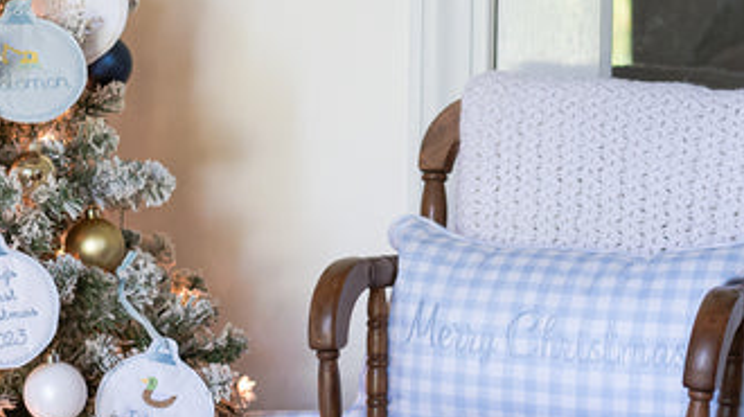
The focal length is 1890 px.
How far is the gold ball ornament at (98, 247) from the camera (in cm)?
210.5
